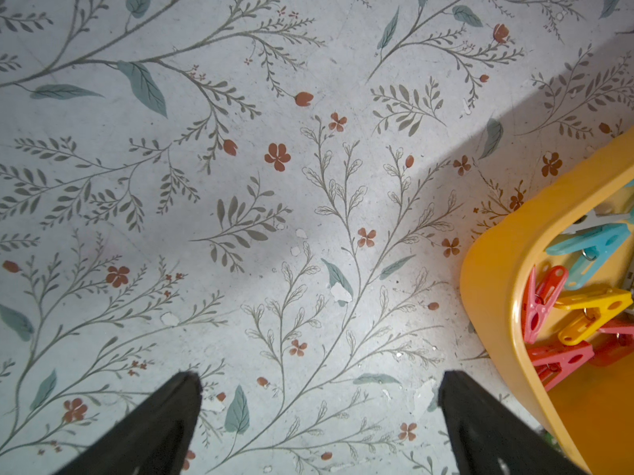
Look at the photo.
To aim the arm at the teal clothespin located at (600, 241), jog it 186 mm right and 1 mm up.
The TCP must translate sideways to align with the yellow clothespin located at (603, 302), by 187 mm right.
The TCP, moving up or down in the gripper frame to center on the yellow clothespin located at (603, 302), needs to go 34 mm down.
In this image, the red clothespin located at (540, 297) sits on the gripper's right.
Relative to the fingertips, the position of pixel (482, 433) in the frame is lower.
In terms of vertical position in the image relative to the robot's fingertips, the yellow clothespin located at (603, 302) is further up.
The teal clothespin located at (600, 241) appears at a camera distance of 184 mm.
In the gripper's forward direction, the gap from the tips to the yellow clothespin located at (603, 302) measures 82 mm.
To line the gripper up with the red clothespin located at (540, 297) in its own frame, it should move 147 mm right and 34 mm down.
